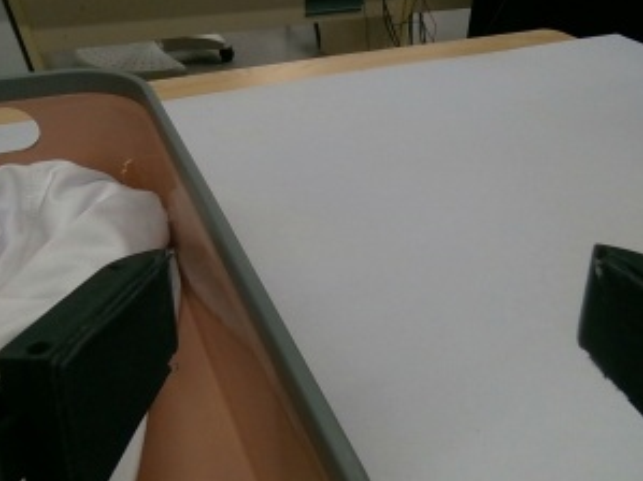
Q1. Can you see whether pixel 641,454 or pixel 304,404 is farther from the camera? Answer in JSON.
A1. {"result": "pixel 641,454"}

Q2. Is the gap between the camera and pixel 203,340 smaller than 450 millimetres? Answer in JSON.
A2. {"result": true}

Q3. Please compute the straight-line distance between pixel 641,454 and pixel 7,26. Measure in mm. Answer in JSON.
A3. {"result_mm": 1435}

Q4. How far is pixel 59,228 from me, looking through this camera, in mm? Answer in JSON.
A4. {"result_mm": 180}

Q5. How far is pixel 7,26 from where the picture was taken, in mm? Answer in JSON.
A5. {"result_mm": 1133}

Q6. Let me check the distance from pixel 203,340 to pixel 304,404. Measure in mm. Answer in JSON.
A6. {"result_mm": 120}

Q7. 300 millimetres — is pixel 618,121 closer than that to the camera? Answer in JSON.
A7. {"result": false}

